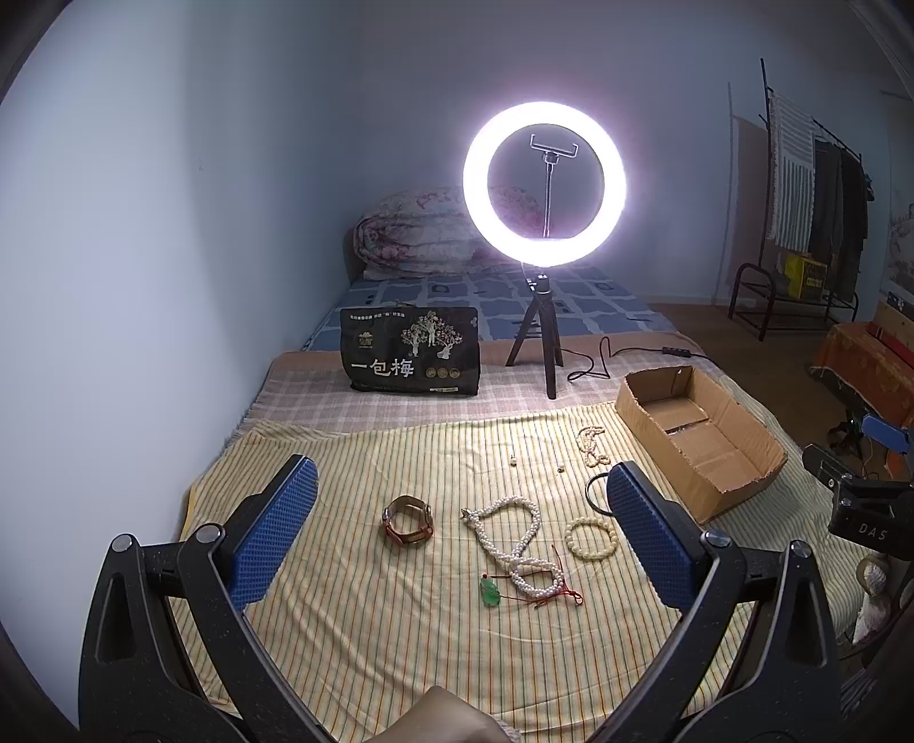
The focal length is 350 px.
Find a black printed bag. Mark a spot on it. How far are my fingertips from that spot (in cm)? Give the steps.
Where the fingertips would meet: pixel (457, 452), depth ≈ 13.1 cm
Black printed bag: pixel (409, 358), depth ≈ 58.2 cm
Ahead = object depth − fingertip depth = 58.2 − 13.1 = 45.1 cm
Right of the fingertips ≈ -8.0 cm
Down from the fingertips ≈ -3.9 cm
Total distance = √(ahead² + right² + down²) = √(45.1² + (-8.0)² + (-3.9)²) = 46.0 cm
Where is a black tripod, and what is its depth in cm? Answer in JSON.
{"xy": [545, 319], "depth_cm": 57.6}
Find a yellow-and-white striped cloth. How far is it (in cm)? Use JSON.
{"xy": [366, 646], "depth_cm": 23.7}
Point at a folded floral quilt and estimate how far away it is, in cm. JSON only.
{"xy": [412, 238], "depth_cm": 122.4}
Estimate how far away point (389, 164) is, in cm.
151.2
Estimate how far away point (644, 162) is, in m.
1.533
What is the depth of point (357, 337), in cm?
58.5
